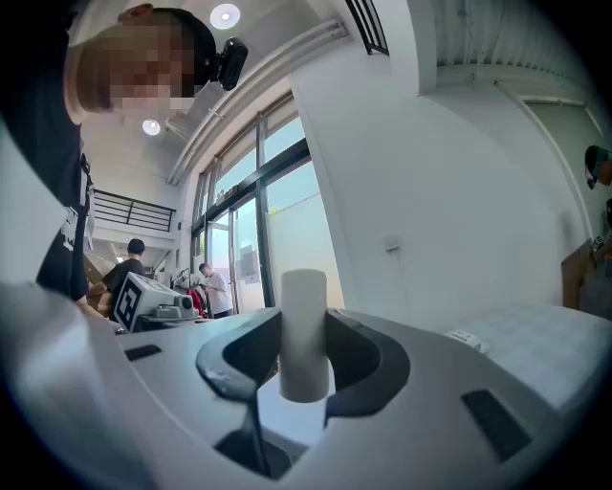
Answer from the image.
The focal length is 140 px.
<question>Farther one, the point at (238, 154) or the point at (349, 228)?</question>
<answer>point at (238, 154)</answer>
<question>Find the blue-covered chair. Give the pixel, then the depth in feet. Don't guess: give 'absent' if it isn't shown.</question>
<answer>absent</answer>
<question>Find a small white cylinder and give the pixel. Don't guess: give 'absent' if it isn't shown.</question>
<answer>(304, 307)</answer>
